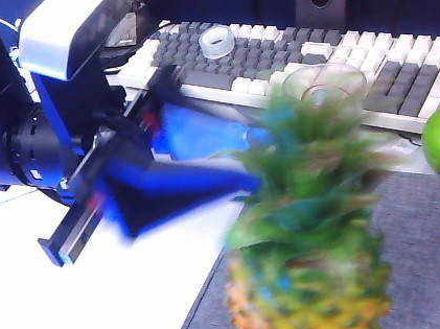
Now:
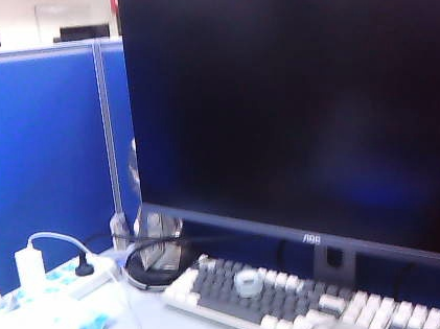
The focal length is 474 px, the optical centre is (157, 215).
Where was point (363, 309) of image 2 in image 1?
[352, 51]
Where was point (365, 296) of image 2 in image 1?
[356, 36]
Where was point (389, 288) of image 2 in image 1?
[386, 23]
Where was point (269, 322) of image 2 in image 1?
[240, 85]
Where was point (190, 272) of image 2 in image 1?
[150, 43]
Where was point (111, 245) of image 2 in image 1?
hidden
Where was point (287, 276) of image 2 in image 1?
[264, 28]
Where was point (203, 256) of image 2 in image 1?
[164, 22]
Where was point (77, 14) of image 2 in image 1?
out of view
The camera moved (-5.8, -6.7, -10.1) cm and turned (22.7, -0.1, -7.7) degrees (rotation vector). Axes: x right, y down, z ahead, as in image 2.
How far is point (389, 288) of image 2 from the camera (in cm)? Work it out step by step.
Same point in image 1: (386, 23)
Lens distortion: small
Without the rotation = (386, 23) rotated by (-22.7, 0.1, 7.7) degrees = (383, 250)
Shift in y = 250 - 288 = -38 px
Pixels from centre = 250 - 215 = 35 px
Depth = (focal length × move down - pixels from centre × move ahead) / shift = (474 × (-6.7) - 35 × (-10.1)) / (-38) = (-3175.8 - (-353.5)) / (-38) = -2822.3 / (-38) = 74.3 cm
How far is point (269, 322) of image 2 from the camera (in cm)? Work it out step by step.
Same point in image 1: (240, 85)
Lens distortion: small
Without the rotation = (240, 85) rotated by (-22.7, 0.1, 7.7) degrees = (243, 288)
Shift in y = 288 - 322 = -34 px
Pixels from centre = 288 - 215 = 73 px
Depth = (focal length × move down - pixels from centre × move ahead) / shift = (474 × (-6.7) - 73 × (-10.1)) / (-34) = (-3175.8 - (-737.3)) / (-34) = -2438.5 / (-34) = 71.7 cm
